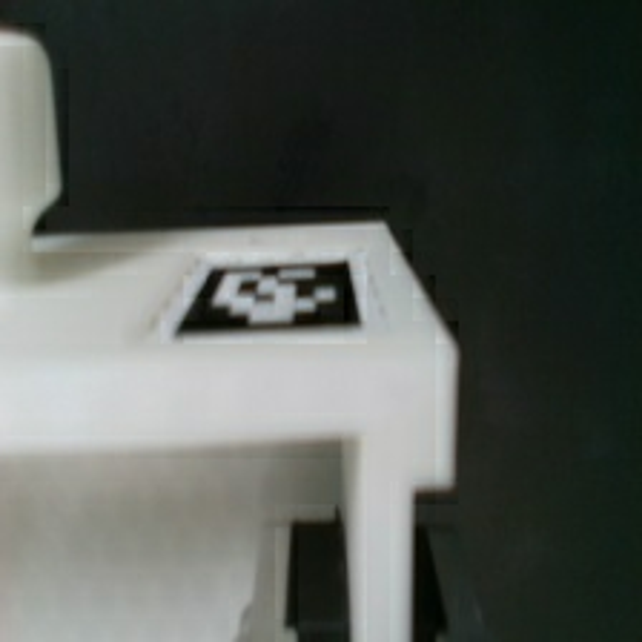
- What distance separates the spot at column 626, row 494 from the camera?
A) 14 cm
B) 7 cm
- A
- Would you say the spot at column 566, row 150 sits under 30 cm away from the camera?
A) Yes
B) No
- A
- From the spot at column 534, row 485, how far is the spot at column 213, row 213?
A) 6 cm
B) 11 cm
- B
- How far is the spot at column 282, row 170 from me, looking through this camera?
A) 8 cm
B) 12 cm
C) 4 cm
D) 6 cm
- B
- Give an estimate of the distance between the spot at column 78, row 150 and the spot at column 156, row 179. Give it in cm.
- 2 cm
- Camera-to-spot at column 78, row 150 range?
A) 38 cm
B) 7 cm
C) 12 cm
D) 22 cm
- C
